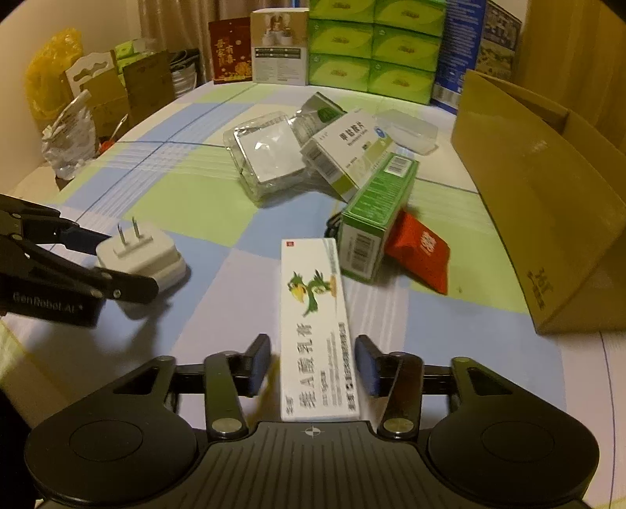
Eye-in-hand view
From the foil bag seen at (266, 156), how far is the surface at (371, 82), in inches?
16.0
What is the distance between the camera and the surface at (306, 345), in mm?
128
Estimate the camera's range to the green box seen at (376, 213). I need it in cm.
18.3
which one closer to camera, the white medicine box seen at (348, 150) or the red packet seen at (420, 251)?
red packet
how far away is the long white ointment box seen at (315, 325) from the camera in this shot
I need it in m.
0.135
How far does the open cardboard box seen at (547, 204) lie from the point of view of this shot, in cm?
17.4
